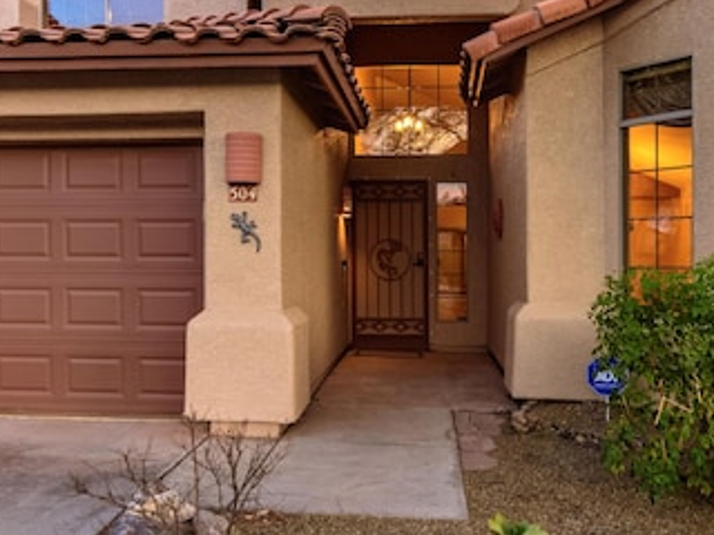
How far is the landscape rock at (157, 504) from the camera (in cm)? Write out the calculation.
Edge pixels: (125, 507), (196, 508)
True size ~ 36.3 cm
Apparent size = sqrt((196 - 125)**2 + (508 - 507)**2) = 71 px
Focal length ~ 660 px
Distance = focal length * true size / apparent size = 660 * 36.3 / 71 = 337.4 cm
